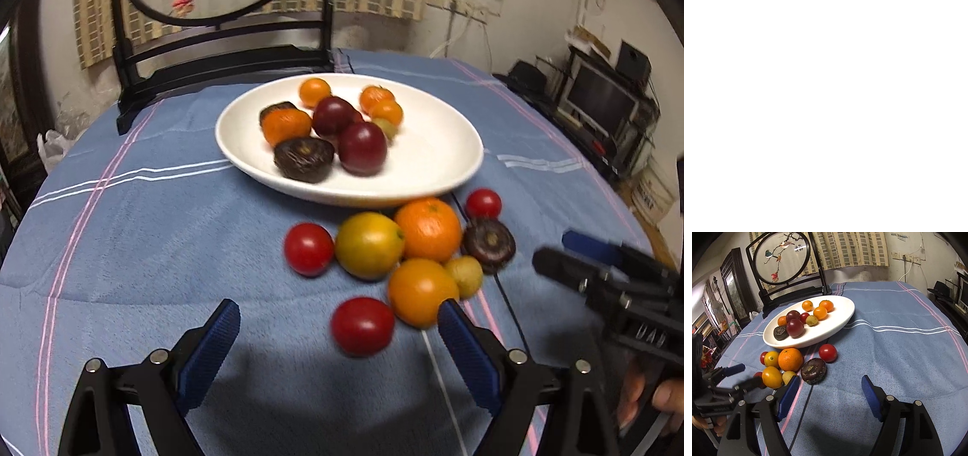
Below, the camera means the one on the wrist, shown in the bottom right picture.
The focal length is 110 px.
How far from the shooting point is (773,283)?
38.7cm

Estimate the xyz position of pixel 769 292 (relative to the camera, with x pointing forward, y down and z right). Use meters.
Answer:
(1.130, -0.792, -0.845)

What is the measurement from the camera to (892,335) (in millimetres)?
189

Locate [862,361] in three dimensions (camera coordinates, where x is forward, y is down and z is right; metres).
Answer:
(0.165, 0.019, 0.050)

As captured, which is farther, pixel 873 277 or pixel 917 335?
pixel 873 277

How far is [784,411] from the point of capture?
0.068 meters

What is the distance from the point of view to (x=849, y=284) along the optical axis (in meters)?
0.503

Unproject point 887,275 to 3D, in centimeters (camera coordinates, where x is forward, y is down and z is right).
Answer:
(75.8, -73.8, 57.4)

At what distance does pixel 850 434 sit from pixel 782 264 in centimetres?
58.3

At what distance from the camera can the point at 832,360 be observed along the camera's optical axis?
0.592ft

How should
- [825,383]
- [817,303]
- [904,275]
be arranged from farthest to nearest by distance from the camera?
[904,275] > [817,303] > [825,383]

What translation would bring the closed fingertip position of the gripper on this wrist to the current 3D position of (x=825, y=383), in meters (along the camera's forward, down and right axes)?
(0.025, 0.015, -0.010)

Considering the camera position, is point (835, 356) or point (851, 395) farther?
point (835, 356)

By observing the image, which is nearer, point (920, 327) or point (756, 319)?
point (920, 327)

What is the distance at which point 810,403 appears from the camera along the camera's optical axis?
135mm

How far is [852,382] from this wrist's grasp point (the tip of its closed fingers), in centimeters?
3.6

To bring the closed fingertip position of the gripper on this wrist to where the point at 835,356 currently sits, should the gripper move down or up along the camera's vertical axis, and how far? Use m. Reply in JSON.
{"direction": "up", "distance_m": 0.024}

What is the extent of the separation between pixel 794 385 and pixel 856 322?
188mm

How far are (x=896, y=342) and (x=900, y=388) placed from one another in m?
0.095

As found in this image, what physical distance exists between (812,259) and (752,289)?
3.748ft

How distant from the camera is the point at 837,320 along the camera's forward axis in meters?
0.255

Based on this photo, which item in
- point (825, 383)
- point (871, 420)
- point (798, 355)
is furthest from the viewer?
point (798, 355)

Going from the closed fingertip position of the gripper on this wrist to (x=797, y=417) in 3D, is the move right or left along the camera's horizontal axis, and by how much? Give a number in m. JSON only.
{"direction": "left", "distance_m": 0.049}

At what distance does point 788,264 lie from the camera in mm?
330

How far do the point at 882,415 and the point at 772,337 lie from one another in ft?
0.946

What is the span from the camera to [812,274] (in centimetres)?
85.3

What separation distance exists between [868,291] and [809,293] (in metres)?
0.265
